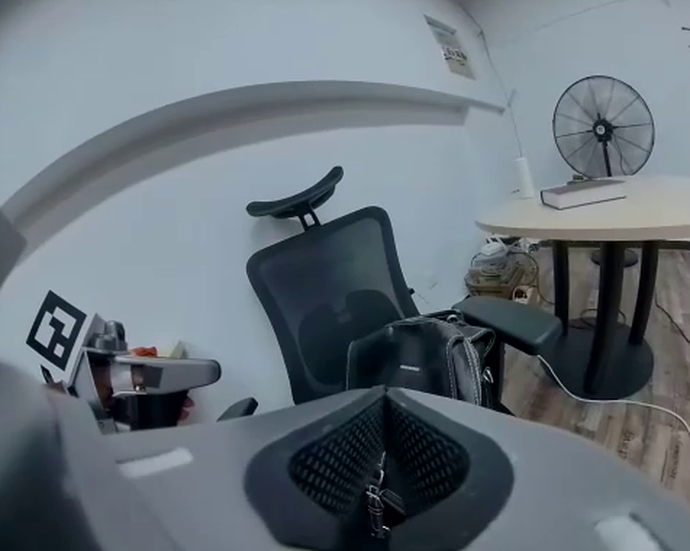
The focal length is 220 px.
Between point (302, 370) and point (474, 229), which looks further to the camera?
point (474, 229)

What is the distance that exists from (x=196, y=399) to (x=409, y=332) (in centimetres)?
92.3

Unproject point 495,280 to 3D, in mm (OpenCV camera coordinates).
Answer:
(928, 24, 1163)

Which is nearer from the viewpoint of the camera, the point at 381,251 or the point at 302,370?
the point at 302,370

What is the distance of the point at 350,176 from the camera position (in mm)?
989

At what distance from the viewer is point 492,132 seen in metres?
1.397

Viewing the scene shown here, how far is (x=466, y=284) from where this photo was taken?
1404 mm

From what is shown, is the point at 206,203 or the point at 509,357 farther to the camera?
the point at 509,357

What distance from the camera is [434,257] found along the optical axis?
125.8 centimetres

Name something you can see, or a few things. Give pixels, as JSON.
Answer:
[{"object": "bag", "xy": [421, 353]}, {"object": "fan", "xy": [603, 131]}]

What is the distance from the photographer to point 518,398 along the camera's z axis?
65.2 centimetres

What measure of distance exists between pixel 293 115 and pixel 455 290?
1.377 metres

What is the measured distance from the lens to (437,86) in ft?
3.272

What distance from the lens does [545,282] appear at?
47.52 inches

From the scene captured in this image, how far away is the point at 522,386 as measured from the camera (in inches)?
26.90

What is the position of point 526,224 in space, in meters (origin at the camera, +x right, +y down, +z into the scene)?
(0.418, -0.129, 0.399)

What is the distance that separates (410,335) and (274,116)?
0.995m

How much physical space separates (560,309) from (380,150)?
1.211 metres
